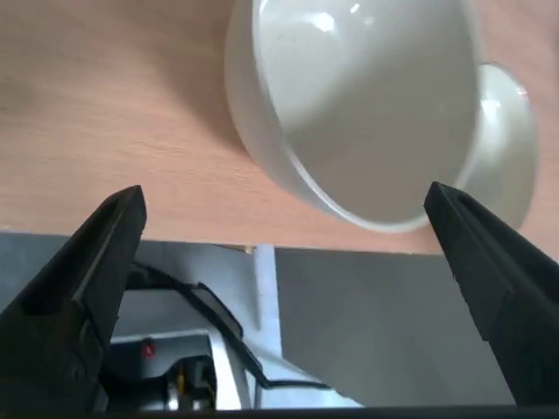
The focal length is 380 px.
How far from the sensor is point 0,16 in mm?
124

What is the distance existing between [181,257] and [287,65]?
813mm

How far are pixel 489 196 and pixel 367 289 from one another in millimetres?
466

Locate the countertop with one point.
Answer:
(41,105)

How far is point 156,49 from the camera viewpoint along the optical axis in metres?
0.156

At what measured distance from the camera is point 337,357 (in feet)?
2.746

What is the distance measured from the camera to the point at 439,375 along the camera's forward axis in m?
0.623

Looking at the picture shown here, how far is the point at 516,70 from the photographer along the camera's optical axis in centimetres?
36.2

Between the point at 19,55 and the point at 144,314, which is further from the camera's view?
the point at 144,314

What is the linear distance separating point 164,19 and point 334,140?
0.345 feet

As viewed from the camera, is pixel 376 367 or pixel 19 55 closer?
pixel 19 55

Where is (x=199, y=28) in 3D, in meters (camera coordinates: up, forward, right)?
(0.081, 0.168, -0.036)

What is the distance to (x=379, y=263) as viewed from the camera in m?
0.736

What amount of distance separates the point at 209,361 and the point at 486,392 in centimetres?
49.7

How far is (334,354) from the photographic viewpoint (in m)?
0.844

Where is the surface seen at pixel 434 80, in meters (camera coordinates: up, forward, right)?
(0.069, 0.206, 0.083)

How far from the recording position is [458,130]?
7.86 inches

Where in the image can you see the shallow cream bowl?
(512,128)

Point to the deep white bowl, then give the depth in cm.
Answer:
(366, 105), 21.7 cm

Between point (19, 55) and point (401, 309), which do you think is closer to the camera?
point (19, 55)
